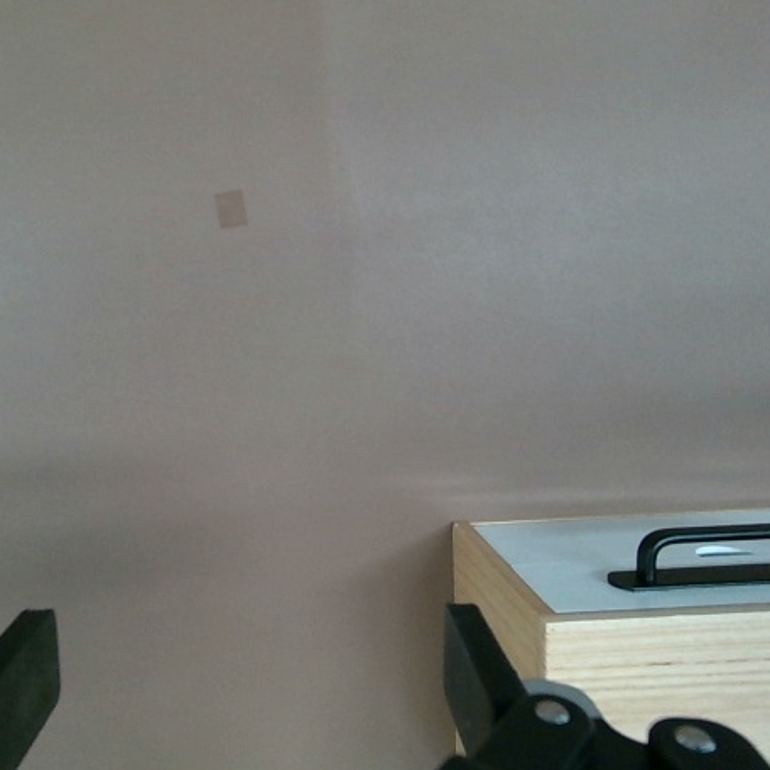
Along the tool axis, the box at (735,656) sits beyond the tool tip by 0.200 metres.
Relative to where the jaws point in the wrist view, the box is 0.119 metres down.
The off-center distance of the box from the gripper centerline is 0.263 metres right.
To be level with the handle, the gripper must still advance 0.247 metres.
To bring the tool in line with the handle, nudge it right.
